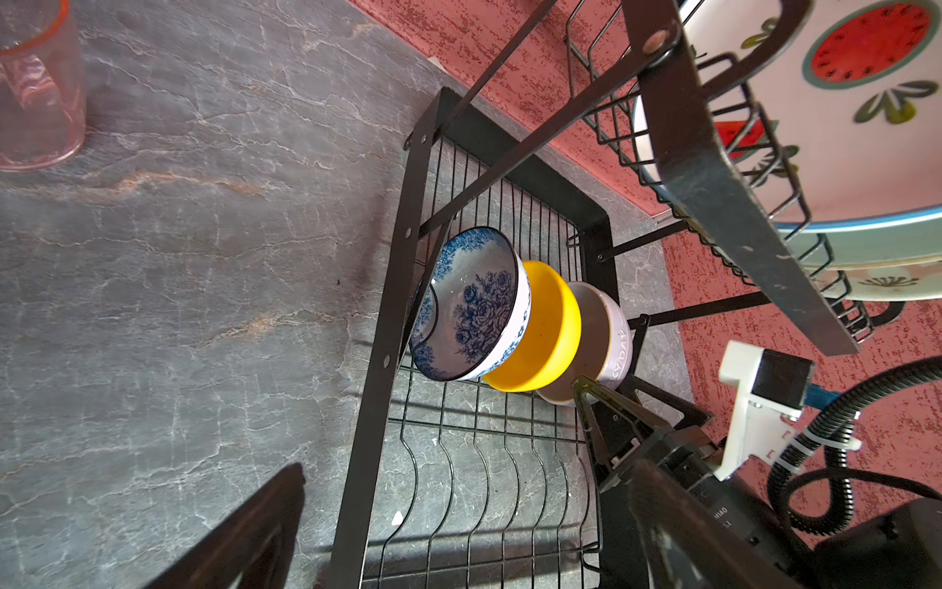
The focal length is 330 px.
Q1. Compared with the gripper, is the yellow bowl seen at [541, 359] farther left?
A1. no

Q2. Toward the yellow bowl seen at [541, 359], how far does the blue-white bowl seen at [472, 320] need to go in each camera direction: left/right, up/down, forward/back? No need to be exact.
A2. right: 2 inches / down: 1 inch / back: 2 inches

